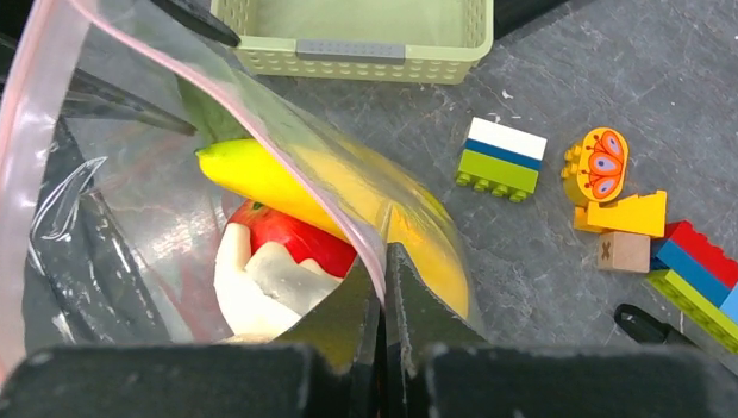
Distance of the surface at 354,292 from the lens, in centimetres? 10.4
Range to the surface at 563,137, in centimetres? 45.0
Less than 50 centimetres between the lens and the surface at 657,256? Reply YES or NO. YES.
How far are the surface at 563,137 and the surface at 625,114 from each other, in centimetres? 6.3
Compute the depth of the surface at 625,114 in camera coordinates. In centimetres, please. 45.3
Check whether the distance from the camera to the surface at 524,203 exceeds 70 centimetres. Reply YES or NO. NO.
